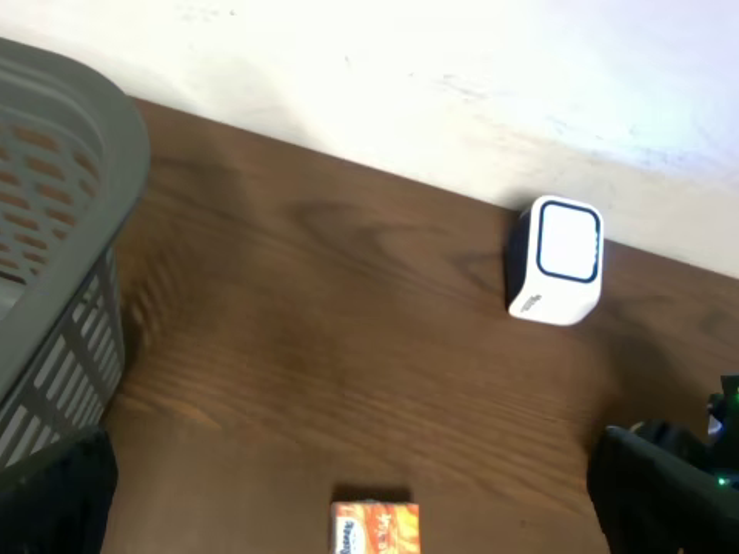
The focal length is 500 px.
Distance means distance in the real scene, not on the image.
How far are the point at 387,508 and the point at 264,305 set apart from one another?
0.22 meters

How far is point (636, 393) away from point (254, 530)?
0.43 metres

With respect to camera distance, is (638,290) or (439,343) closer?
(439,343)

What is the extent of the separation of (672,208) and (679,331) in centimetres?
15.1

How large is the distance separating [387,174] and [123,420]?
405mm

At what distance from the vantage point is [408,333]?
1.747 feet

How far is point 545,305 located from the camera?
54.9 cm

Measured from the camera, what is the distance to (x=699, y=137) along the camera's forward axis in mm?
525

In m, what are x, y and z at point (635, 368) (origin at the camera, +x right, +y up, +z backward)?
(0.303, -0.105, -0.582)

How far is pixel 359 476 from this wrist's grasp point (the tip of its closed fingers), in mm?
383

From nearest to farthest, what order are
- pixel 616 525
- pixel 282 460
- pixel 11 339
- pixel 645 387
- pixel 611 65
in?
pixel 616 525 < pixel 11 339 < pixel 282 460 < pixel 611 65 < pixel 645 387

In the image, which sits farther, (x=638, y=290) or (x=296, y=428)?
(x=638, y=290)

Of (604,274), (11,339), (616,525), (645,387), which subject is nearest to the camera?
(616,525)

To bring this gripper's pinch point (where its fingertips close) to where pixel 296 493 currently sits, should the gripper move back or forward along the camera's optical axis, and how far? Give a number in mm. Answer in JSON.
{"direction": "forward", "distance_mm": 334}

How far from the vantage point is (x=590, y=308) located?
54.7 centimetres

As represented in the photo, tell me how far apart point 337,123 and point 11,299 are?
38.1 centimetres

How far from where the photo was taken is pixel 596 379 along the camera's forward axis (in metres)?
0.56

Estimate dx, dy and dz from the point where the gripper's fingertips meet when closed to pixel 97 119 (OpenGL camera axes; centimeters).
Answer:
(-12.8, 11.1, -14.2)

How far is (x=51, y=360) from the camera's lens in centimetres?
27.1

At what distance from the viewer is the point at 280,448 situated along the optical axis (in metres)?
0.44

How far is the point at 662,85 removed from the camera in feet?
1.59

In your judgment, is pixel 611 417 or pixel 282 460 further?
pixel 611 417

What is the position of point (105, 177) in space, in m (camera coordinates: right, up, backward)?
(-0.121, 0.045, -0.223)

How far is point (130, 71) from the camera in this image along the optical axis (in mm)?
571

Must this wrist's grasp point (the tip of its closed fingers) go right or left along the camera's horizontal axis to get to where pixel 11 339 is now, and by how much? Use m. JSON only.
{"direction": "left", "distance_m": 0.130}

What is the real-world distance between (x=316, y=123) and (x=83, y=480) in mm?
552

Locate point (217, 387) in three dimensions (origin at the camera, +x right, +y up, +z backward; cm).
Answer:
(-14.0, -10.1, -45.5)
